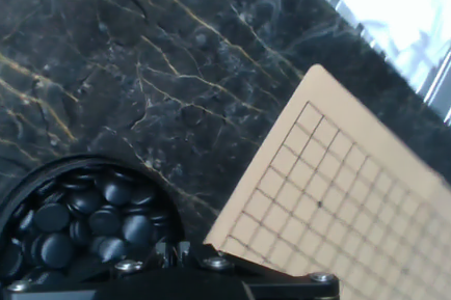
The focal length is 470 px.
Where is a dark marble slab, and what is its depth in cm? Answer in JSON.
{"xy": [43, 49], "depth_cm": 33.2}
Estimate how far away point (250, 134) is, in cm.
40.7
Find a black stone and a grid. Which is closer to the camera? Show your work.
Black stone: at (51, 216), depth ~ 29.9 cm
Grid: at (334, 218), depth ~ 44.9 cm
Depths: 29.9 < 44.9
Answer: black stone
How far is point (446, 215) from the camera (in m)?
0.51
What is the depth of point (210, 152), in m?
0.39
